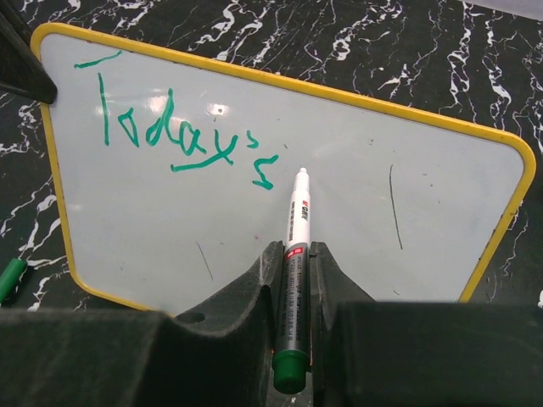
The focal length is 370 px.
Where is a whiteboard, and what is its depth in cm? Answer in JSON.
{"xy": [186, 133], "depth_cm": 22.1}
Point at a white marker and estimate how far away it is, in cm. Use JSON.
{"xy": [291, 359], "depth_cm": 4.9}
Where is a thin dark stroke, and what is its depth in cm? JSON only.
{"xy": [395, 214], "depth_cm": 21.3}
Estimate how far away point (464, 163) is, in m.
0.193
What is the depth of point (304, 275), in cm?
10.3
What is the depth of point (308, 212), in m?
0.166
